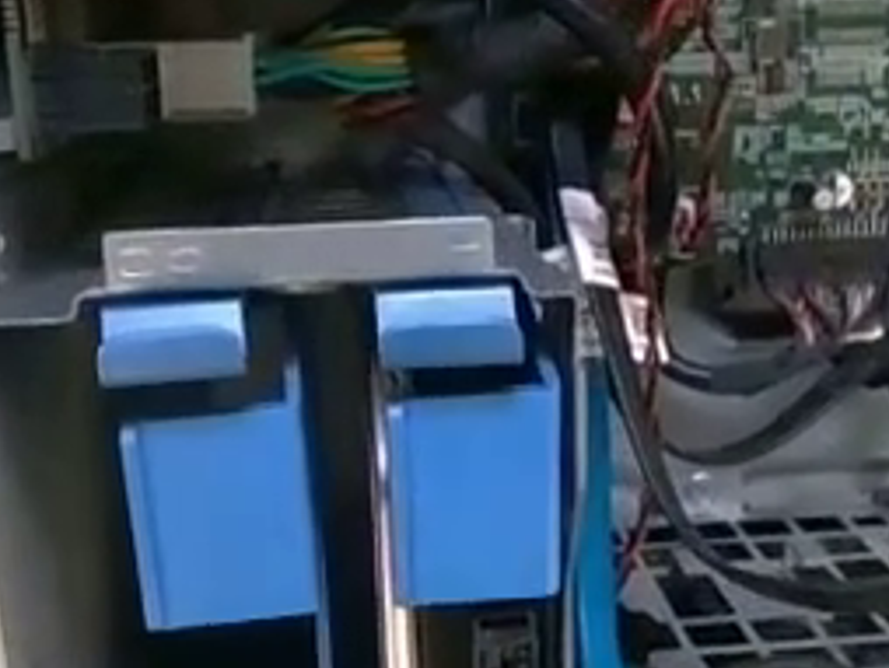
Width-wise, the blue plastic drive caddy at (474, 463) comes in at 2.0 centimeters.
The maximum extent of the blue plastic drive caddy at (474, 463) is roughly 3.8 centimeters.
